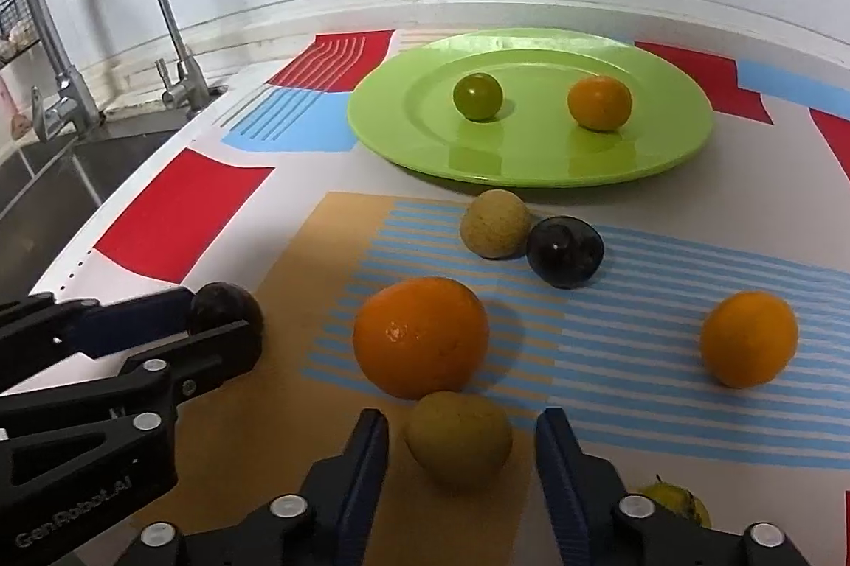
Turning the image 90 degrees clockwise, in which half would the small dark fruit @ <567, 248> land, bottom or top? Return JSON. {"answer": "bottom"}
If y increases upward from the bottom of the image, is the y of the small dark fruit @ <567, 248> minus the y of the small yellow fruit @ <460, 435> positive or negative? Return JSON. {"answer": "positive"}
